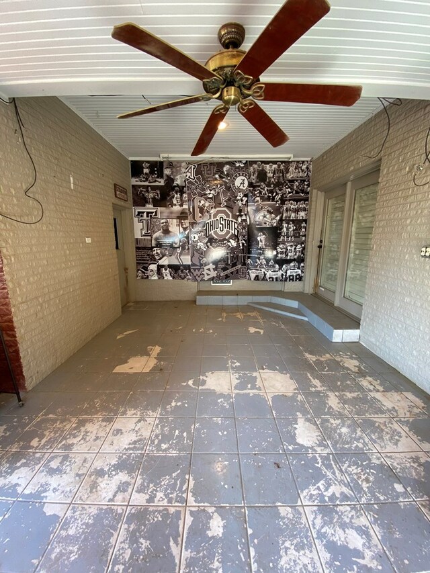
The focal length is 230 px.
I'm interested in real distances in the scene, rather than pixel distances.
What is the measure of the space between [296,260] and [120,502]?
501cm

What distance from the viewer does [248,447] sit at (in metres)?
1.70

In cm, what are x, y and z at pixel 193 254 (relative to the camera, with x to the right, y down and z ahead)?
(-49, -73, 526)

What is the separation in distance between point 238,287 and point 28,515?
466 centimetres

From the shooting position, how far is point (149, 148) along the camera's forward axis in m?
4.40

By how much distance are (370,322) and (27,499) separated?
3673 mm

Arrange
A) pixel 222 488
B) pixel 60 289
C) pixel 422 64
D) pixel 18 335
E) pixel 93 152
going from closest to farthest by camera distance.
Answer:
1. pixel 222 488
2. pixel 422 64
3. pixel 18 335
4. pixel 60 289
5. pixel 93 152

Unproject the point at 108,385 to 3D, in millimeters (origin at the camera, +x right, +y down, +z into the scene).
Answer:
(-1089, 1010, 2387)

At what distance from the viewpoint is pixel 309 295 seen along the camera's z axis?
5.07 metres

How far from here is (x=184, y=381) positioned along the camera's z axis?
244 cm

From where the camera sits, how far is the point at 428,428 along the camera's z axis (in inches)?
73.2

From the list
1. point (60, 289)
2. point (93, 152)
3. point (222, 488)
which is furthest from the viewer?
point (93, 152)

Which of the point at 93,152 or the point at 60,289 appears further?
the point at 93,152

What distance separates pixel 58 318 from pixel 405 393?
3751 mm

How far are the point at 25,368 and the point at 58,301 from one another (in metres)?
0.78

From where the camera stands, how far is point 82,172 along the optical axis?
10.7 feet

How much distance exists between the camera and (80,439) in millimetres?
1759

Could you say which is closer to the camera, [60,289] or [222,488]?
[222,488]

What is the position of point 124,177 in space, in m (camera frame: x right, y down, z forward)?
(-1.82, -2.19, 4.70)

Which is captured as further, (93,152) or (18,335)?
(93,152)

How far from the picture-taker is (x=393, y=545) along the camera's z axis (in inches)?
45.9

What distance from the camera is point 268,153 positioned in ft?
15.3

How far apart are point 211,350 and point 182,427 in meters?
1.28
